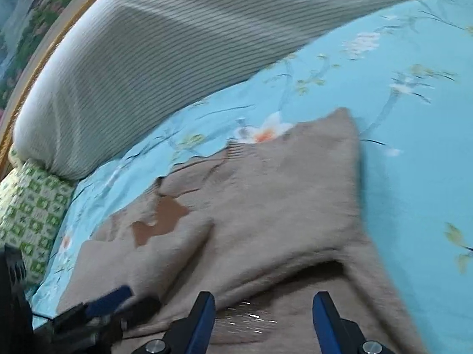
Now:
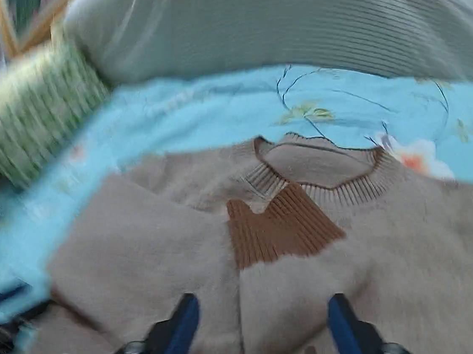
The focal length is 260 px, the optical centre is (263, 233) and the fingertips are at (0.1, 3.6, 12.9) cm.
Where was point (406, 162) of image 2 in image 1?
[259, 139]
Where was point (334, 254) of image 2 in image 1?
[182, 225]
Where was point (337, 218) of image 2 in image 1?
[199, 205]
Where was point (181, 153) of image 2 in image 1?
[120, 210]
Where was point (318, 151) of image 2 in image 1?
[189, 168]
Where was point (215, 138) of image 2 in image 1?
[138, 190]
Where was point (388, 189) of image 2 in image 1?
[237, 167]
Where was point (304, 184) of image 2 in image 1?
[182, 193]
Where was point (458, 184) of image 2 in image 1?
[291, 131]
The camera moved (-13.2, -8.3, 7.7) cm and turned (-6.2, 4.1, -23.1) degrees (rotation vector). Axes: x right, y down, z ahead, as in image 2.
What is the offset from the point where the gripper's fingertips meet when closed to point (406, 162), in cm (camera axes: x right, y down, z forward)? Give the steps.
Same point in image 1: (259, 139)
Lens distortion: too large to triangulate
Depth by eye ≈ 23.8 cm
Right of the camera ≈ 15.3 cm
Down from the camera ≈ -7.5 cm
Offset = (right, down, depth) - fingertips = (15.3, -7.5, 23.8) - (0.1, 3.6, 12.9) = (15.2, -11.1, 10.9) cm
Between the fingers? no
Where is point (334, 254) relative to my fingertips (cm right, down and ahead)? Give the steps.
Same point in image 1: (182, 225)
Lens distortion: small
Without the rotation = (182, 225) rotated by (6.2, -4.1, 23.1) degrees = (176, 160)
Shift in x = 176 - 334 = -158 px
Pixels from centre = 176 - 263 = -87 px
Depth = (focal length * move right - pixels from centre * move ahead) / shift = (260 * (-13.2) - (-87) * 7.7) / (-158) = (-3432 - (-669.9)) / (-158) = -2762.1 / (-158) = 17.5 cm
Right of the camera = (x - centre x) * depth / focal length = (334 - 263) * 17.5 / 260 = 4.8 cm
Down from the camera = (y - centre y) * depth / focal length = (254 - 233) * 17.5 / 260 = 1.4 cm
Offset = (right, down, depth) - fingertips = (4.8, 1.4, 17.5) - (0.1, 3.6, 12.9) = (4.7, -2.2, 4.6) cm
Between the fingers? no
